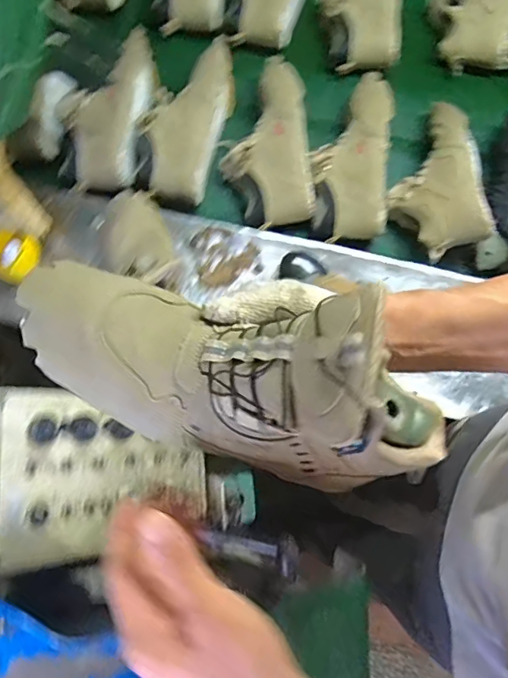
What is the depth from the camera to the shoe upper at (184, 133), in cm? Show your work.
Edges: (218, 37), (163, 200)
True span parallel to the image plane: about 28.9 cm
Span in the image = sqrt((218 - 163)^2 + (200 - 37)^2) = 172 px
Focal length: about 510 px
Depth = focal length * true span / span in the image = 510 * 28.9 / 172 = 85.7 cm
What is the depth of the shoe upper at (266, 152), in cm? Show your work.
Edges: (270, 57), (285, 225)
True span parallel to the image plane: about 28.5 cm
Span in the image = sqrt((285 - 270)^2 + (225 - 57)^2) = 169 px
Depth = focal length * true span / span in the image = 510 * 28.5 / 169 = 86.0 cm
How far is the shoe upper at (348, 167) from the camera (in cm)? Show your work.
Edges: (367, 72), (354, 242)
True span parallel to the image plane: about 28.0 cm
Span in the image = sqrt((367 - 354)^2 + (242 - 72)^2) = 170 px
Depth = focal length * true span / span in the image = 510 * 28.0 / 170 = 84.0 cm
